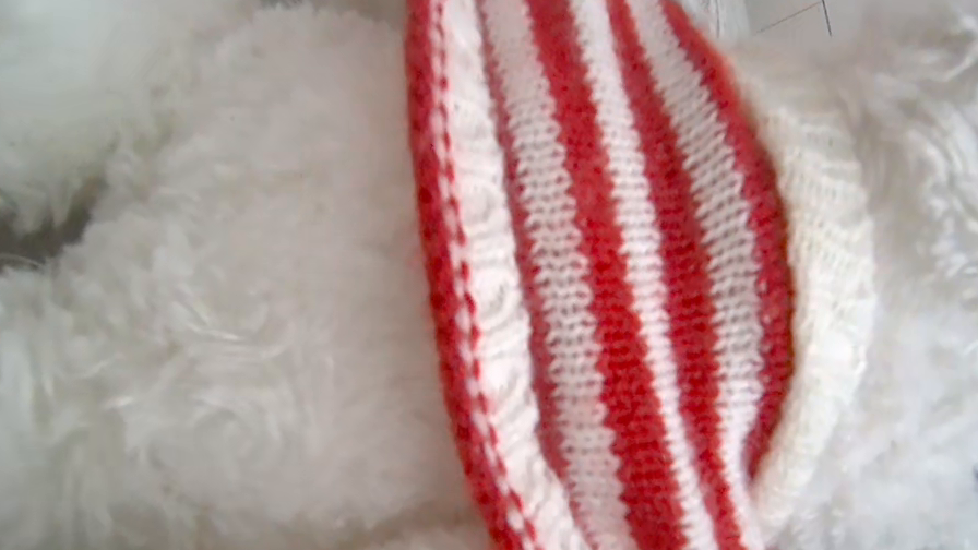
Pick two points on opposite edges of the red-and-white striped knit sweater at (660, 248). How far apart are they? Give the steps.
Actual size ≈ 5.2 cm
Endpoints: (428, 276), (787, 234)
Apparent size = √((787 − 428)² + (276 − 234)²) = 361 px
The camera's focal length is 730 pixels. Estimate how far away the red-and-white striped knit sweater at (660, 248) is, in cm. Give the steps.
Depth = focal length × actual size ÷ apparent size = 730 × 5.2 ÷ 361 = 10.5 cm
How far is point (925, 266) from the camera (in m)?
0.117
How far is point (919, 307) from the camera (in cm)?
12.0
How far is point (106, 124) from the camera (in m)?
0.112
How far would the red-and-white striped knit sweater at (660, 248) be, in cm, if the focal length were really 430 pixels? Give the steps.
Depth = focal length × actual size ÷ apparent size = 430 × 5.2 ÷ 361 = 6.2 cm
